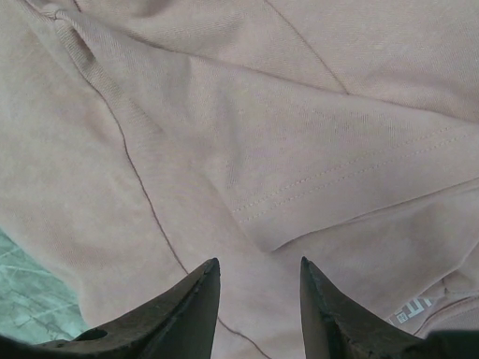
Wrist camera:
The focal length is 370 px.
Taking rightward in the camera view as positive, is the sideways position of the marble @ (15, 299) minus that of the gripper negative or positive?
=> Negative.
Suppose the image is cut down the middle and the two halves trade places. Would the part of the fabric @ (372, 139) then sit in the left-hand half?
=> Yes.
After a vertical flip (top swapped with bottom), which half of the image would the marble @ (15, 299) be in, left or right?
=> Left.
